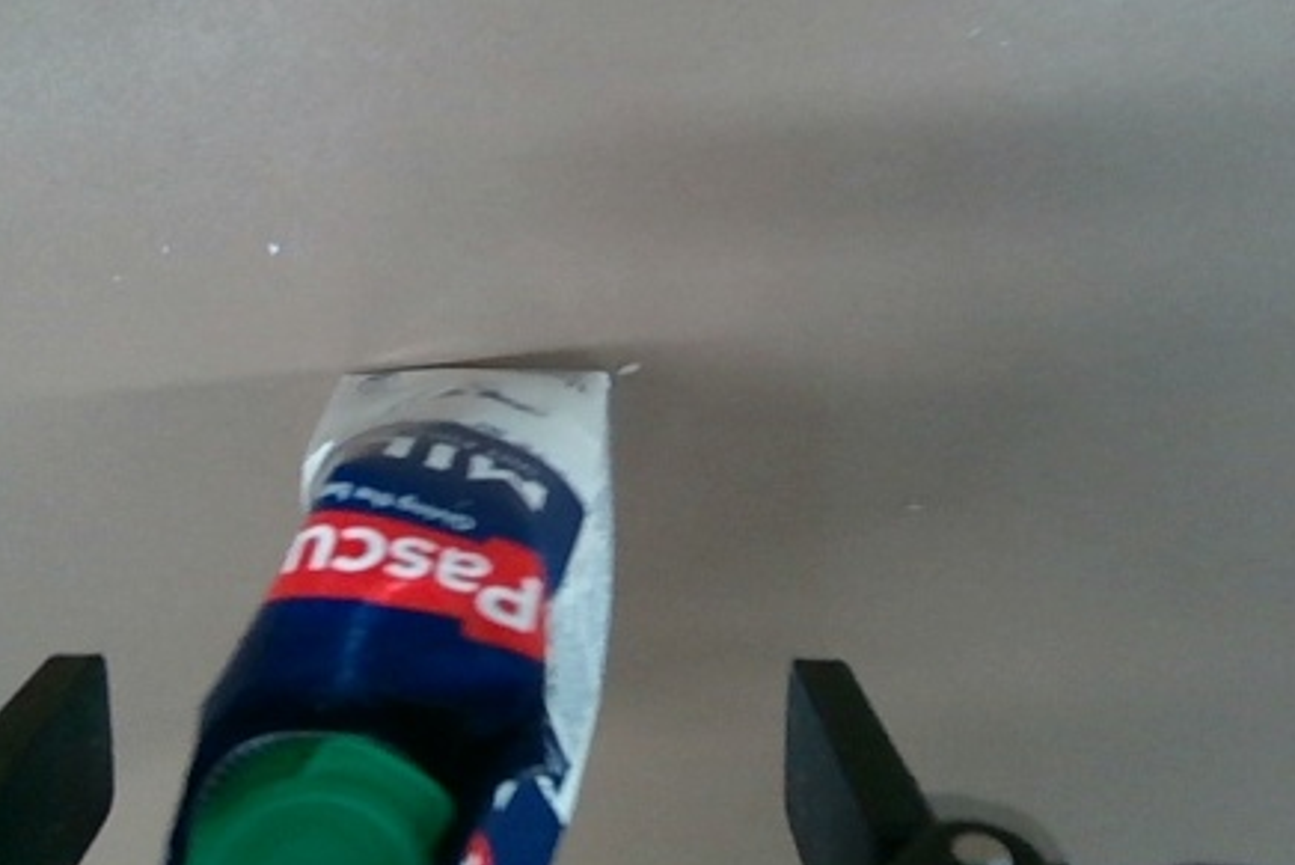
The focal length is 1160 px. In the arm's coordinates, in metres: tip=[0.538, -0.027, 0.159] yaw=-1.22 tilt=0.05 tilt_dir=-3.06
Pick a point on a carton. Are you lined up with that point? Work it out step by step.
Carton: pixel (452, 548)
Where the gripper would land: (448, 727)
Offset right in the image: about 0.000 m
Offset up in the image: about 0.024 m
Image right, in the arm's axes = (cos(yaw), sin(yaw)) = (cos(-1.22), sin(-1.22)) = (0.344, -0.939)
Image up, in the arm's axes = (-sin(yaw), cos(yaw)) = (0.939, 0.344)
Move = offset right * image right + offset up * image up = 0.000 * (0.344, -0.939) + 0.024 * (0.939, 0.344) = (0.023, 0.008) m
Target = tip + move = (0.538, -0.027) + (0.023, 0.008) = (0.561, -0.019) m
Length of the move = sqrt(0.023^2 + 0.008^2) = 0.024 m
Lined up (within 0.02 m)? 0.024 >= 0.02, so no
